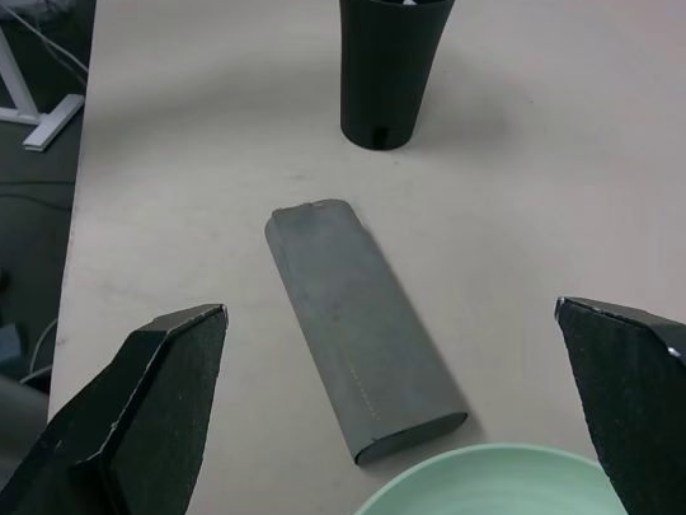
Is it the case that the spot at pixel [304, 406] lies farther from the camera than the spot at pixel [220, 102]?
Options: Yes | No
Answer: No
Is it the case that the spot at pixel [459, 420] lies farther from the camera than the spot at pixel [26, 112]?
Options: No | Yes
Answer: No
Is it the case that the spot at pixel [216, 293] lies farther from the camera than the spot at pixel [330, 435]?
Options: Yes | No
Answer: Yes
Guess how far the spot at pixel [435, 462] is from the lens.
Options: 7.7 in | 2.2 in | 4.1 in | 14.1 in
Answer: 7.7 in
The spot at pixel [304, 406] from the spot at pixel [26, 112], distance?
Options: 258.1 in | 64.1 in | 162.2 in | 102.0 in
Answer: 64.1 in
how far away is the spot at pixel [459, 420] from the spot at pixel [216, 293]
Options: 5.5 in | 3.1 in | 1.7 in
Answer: 5.5 in
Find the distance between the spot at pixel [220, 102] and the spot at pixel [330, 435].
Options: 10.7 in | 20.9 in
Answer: 10.7 in
